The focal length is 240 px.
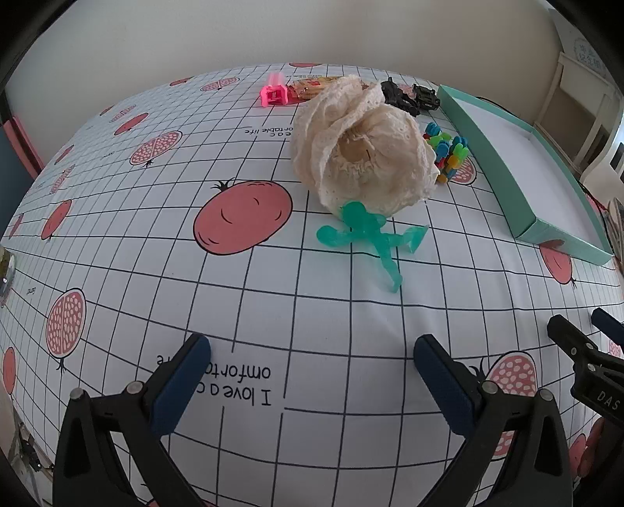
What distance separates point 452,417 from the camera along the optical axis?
0.064m

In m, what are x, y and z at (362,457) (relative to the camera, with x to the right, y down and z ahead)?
(0.025, 0.090, 0.085)

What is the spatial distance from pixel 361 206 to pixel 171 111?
1.182ft

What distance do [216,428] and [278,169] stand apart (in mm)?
181

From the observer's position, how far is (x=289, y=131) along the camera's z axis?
0.209 metres

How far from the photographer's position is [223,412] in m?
0.096

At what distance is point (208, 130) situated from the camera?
223 mm

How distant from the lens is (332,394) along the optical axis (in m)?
0.101

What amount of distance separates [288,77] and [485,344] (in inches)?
17.72

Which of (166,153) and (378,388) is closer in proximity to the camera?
(378,388)

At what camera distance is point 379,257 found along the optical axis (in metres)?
0.137

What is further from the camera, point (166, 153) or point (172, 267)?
point (166, 153)

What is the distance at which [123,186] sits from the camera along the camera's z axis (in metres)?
0.185

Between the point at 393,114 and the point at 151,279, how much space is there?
0.598ft

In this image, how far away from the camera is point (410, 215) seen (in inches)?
6.08

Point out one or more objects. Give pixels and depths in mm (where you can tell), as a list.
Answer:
- snack packet (307,87): 235 mm
- pink clip (275,93): 236 mm
- cream lace cloth (363,152)

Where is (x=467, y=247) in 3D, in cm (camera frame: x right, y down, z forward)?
(11.0, -1.4, 14.1)
